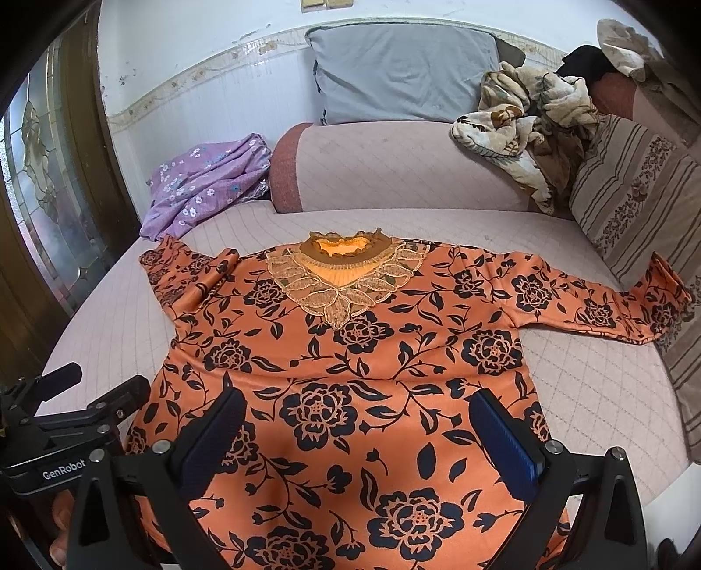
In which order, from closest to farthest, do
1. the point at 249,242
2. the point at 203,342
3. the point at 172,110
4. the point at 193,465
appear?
the point at 193,465
the point at 203,342
the point at 249,242
the point at 172,110

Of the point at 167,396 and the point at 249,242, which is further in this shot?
the point at 249,242

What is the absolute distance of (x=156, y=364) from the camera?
313 millimetres

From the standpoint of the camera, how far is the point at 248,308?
14.96 inches

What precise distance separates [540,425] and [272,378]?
285 millimetres

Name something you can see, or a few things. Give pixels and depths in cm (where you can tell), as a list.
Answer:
- striped cushion (635, 197)
- crumpled patterned blanket (526, 122): 47.4 cm
- bolster (394, 166): 59.7 cm
- grey pillow (402, 69)
- lace collar (337, 305)

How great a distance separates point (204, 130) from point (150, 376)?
95.5 centimetres

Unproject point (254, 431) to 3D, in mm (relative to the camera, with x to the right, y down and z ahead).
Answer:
(-100, 124, 234)

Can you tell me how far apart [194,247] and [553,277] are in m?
0.770

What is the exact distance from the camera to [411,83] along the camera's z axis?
55.7cm

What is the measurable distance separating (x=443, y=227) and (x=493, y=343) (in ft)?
1.071

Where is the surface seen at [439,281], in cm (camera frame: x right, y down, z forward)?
(12.9, -3.8, 39.5)

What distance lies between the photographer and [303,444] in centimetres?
22.5

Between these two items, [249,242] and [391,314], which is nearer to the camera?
[391,314]

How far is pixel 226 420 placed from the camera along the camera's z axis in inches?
3.51

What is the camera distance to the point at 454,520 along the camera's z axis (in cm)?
15.9

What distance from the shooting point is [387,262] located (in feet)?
1.423

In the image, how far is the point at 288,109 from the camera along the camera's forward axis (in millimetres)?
729
